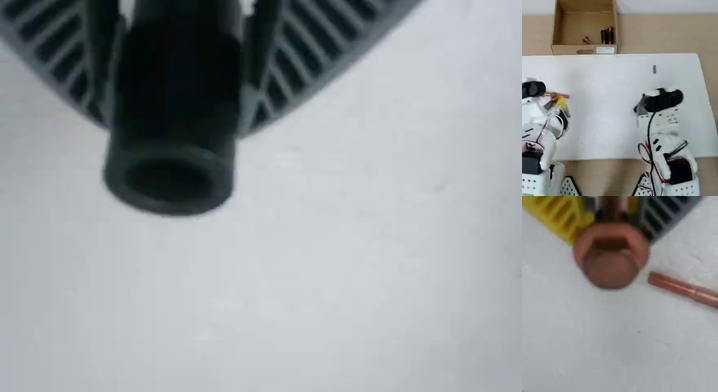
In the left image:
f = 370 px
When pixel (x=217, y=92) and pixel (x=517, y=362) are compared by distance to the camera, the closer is pixel (x=217, y=92).
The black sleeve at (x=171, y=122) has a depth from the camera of 4 in.
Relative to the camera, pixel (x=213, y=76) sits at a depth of 4 in.
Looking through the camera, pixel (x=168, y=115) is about 4 in away.
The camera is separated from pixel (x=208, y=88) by 4 in.
